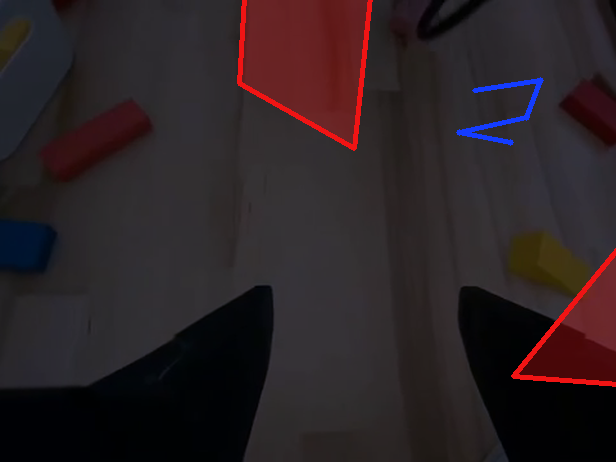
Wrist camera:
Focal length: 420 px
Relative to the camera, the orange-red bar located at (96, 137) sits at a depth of 30.6 cm.
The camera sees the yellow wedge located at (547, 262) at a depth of 28.8 cm.
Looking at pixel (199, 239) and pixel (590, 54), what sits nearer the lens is pixel (199, 239).
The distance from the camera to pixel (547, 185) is 34.0 cm.
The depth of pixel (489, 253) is 31.1 cm.
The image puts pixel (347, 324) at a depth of 28.2 cm.
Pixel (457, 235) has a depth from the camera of 31.5 cm.
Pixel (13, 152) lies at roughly 30.8 cm from the camera.
